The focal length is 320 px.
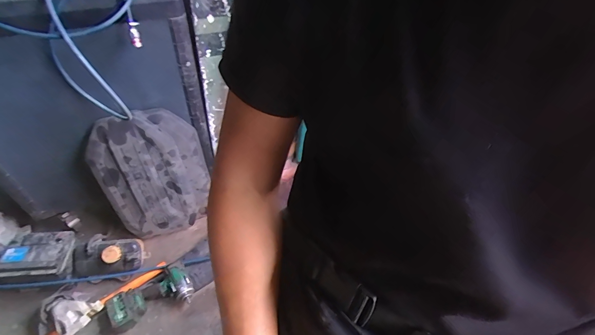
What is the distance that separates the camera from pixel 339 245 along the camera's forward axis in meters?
0.28

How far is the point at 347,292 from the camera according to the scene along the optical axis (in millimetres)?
274

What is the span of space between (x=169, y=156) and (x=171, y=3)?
0.55 meters

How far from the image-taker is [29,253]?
3.910 ft

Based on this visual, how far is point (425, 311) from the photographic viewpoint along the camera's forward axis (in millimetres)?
237

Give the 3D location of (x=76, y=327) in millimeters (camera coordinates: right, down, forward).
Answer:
(-759, 548, 1088)

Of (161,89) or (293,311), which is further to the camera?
(161,89)

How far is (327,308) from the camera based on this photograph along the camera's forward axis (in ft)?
0.93

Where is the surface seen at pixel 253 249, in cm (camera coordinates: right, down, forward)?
(-4.6, 8.4, 32.4)

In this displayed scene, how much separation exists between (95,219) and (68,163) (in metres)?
0.37

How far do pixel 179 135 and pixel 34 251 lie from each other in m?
0.70

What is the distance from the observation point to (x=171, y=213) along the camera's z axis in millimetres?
1369

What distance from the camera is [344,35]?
13.06 inches

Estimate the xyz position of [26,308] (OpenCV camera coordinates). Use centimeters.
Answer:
(-111.3, 57.7, 130.0)

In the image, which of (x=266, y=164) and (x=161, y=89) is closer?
(x=266, y=164)

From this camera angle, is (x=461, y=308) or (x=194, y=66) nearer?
(x=461, y=308)

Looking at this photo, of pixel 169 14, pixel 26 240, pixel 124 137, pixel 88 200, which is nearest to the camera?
pixel 169 14

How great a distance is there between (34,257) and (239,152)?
1.34 m

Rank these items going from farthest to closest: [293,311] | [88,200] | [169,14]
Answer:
[88,200], [169,14], [293,311]

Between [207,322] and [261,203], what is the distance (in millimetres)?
1095

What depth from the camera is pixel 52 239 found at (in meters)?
1.23

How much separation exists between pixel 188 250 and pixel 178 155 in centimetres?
47.1

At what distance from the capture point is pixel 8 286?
1143mm
